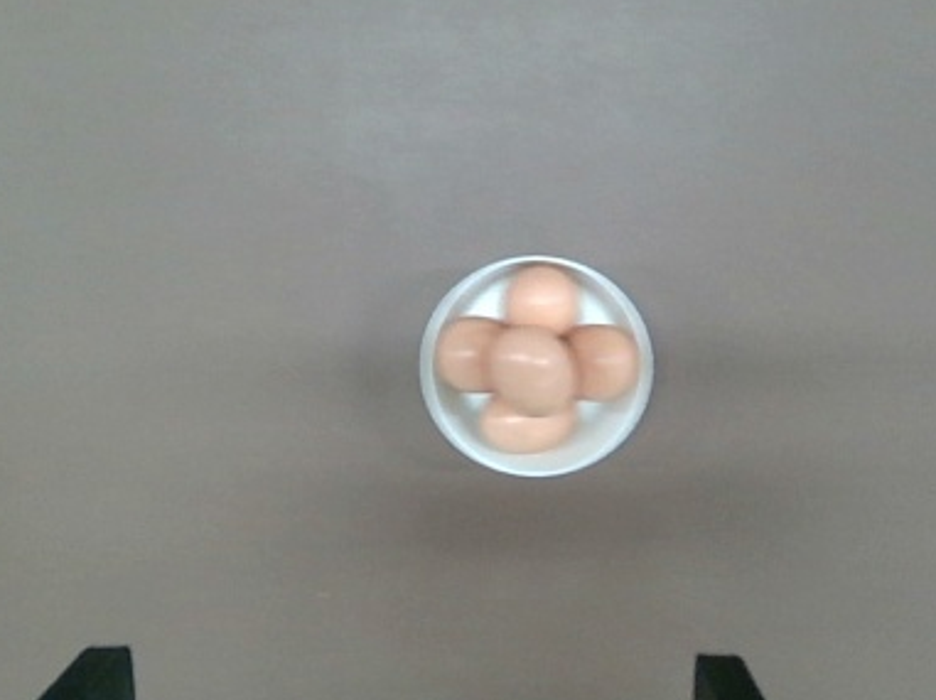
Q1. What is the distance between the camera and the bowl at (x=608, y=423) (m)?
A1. 0.518 m

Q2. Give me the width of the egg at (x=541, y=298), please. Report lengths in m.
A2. 0.037 m

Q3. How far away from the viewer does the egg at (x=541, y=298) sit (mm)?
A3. 496 mm

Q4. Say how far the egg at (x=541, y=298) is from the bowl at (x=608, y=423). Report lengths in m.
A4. 0.080 m

